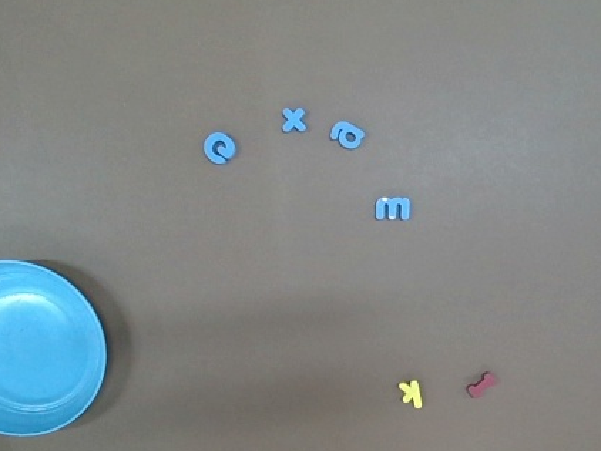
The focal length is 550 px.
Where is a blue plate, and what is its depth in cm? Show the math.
Position in the image: (14, 346)
Opposite edges: (16, 261), (16, 436)
Span in the image = 436 - 261 = 175 px
Actual span: about 19.7 cm
Depth = focal length * actual span / span in the image = 550 * 19.7 / 175 = 61.9 cm
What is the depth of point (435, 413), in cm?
64.5
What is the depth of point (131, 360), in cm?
63.0
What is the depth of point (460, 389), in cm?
64.1
